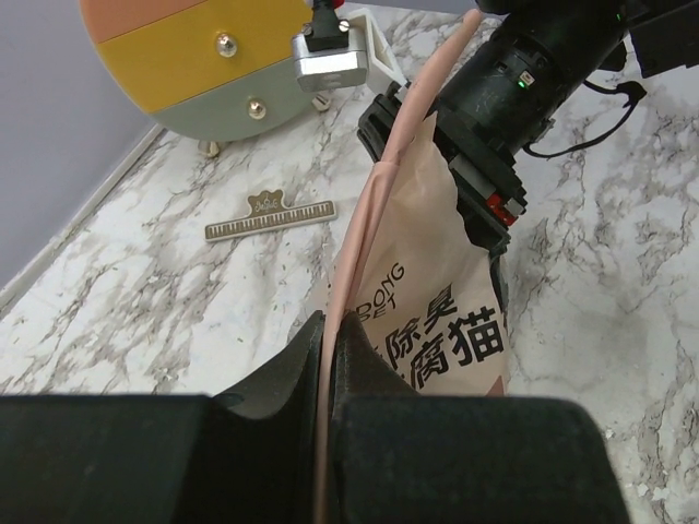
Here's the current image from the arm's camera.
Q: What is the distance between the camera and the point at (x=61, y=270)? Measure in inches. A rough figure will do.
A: roughly 20 inches
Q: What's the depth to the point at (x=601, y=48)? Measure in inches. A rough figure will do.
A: roughly 9 inches
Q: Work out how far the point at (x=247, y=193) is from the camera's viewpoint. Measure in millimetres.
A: roughly 501 millimetres
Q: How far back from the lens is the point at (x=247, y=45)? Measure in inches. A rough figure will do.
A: roughly 17 inches
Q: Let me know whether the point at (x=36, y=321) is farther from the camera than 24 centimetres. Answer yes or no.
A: yes
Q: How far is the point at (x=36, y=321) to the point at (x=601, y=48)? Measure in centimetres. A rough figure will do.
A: roughly 57 centimetres
